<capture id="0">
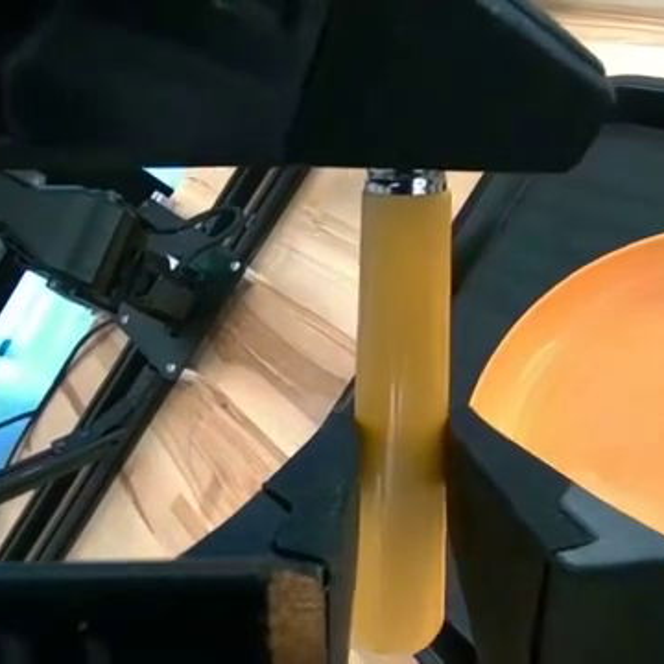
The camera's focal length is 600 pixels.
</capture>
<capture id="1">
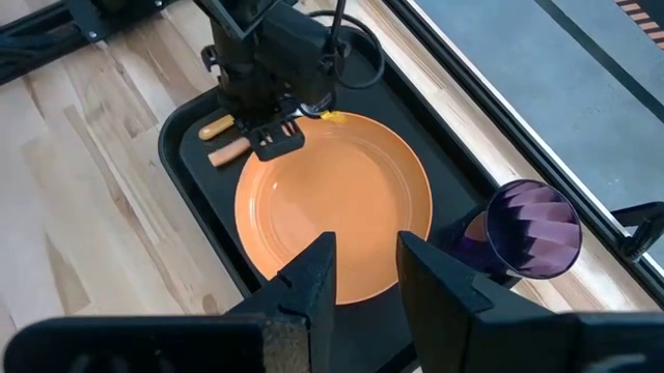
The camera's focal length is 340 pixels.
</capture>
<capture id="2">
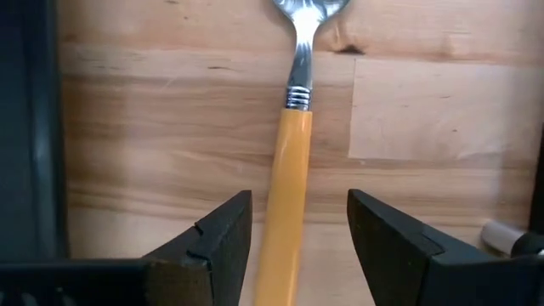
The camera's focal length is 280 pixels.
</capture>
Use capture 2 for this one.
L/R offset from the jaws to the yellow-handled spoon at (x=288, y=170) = left by 0.6 centimetres
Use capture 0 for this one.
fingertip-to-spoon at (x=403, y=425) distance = 1.3 centimetres
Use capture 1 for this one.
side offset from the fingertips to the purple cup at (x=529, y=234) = right by 18.5 centimetres
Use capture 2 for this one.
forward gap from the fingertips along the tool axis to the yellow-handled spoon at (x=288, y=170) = 1.5 centimetres
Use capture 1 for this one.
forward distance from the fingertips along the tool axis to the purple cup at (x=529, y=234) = 20.9 centimetres
